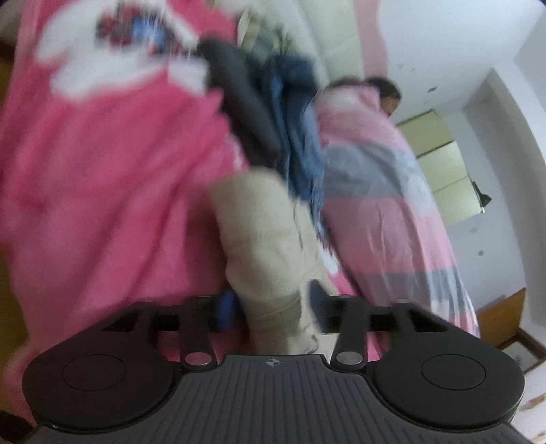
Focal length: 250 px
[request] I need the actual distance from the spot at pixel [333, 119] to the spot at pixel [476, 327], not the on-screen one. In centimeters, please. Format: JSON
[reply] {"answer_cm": 76}
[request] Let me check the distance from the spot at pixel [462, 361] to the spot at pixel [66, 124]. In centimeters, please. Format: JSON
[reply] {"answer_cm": 20}
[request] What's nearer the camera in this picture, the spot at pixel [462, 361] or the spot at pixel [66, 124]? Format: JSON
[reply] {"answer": "spot at pixel [462, 361]"}
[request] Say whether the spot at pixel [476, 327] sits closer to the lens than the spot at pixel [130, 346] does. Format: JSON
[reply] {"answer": false}
